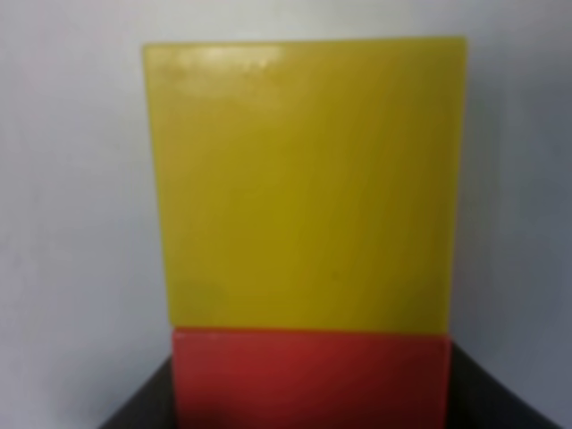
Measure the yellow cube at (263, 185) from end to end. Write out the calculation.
Actual span ≈ 4.8 cm
Edge pixels: (157, 185), (455, 185)
Span in pixels = 455 - 157 = 298 px
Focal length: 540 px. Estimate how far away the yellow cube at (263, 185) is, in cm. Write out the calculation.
Depth = focal length × actual span / span in pixels = 540 × 4.8 / 298 = 8.7 cm
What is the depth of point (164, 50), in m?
0.083
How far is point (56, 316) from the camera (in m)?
0.132
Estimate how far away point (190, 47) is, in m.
0.083
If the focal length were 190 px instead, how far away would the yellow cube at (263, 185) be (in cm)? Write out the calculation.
Depth = focal length × actual span / span in pixels = 190 × 4.8 / 298 = 3.1 cm
